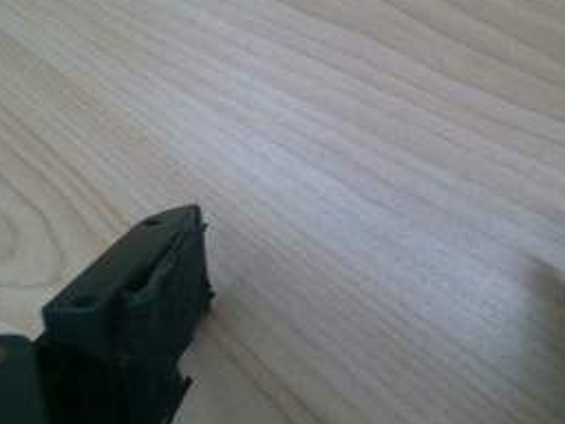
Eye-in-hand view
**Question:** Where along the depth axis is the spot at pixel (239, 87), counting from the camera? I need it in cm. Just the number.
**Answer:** 13.3

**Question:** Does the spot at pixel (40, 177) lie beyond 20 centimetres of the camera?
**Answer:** no

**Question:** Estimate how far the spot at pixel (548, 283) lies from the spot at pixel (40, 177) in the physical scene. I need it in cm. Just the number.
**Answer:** 12.3

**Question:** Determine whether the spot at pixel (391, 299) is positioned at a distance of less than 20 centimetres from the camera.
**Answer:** yes

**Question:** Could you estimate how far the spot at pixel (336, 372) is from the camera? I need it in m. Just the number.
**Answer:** 0.097

